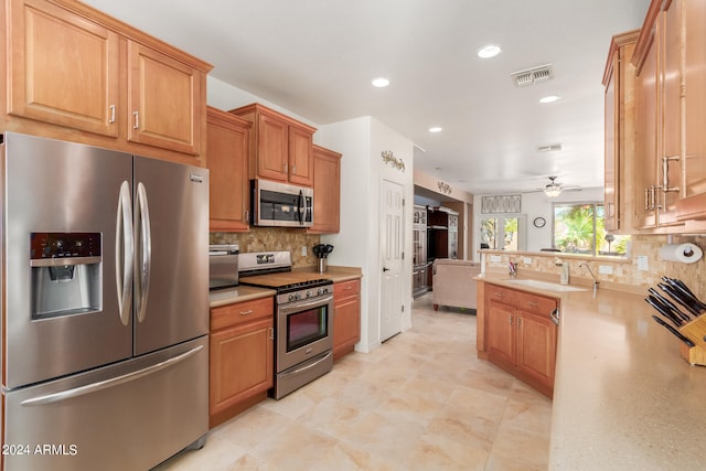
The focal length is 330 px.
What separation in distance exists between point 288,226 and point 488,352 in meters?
2.52

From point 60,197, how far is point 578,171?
8.14m

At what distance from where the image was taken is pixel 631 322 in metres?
1.75

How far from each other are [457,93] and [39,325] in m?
3.46

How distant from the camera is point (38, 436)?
144 cm

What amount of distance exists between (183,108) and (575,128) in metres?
4.49

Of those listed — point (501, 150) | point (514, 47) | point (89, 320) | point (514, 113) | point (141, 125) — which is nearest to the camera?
point (89, 320)

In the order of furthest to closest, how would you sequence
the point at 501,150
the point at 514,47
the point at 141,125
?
the point at 501,150 → the point at 514,47 → the point at 141,125

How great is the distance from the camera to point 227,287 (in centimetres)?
285

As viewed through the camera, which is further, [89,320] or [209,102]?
[209,102]

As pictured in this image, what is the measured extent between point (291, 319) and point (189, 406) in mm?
986

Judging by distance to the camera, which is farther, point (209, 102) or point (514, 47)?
point (209, 102)

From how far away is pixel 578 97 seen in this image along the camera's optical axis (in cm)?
326

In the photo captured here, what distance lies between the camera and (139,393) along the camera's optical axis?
1.77 m

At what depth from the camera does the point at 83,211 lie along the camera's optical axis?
1545 millimetres

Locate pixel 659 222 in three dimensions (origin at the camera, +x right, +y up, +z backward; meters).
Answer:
(1.02, 0.04, -1.10)

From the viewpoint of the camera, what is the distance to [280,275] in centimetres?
338

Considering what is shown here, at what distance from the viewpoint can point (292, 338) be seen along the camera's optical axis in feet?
9.32

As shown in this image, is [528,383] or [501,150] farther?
[501,150]

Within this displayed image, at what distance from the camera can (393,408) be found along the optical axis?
260 centimetres

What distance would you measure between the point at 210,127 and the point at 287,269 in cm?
164

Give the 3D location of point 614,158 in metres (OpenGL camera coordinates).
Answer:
(1.43, 0.42, -1.79)

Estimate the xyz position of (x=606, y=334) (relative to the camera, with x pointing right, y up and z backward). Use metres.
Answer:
(1.18, -0.46, -1.54)
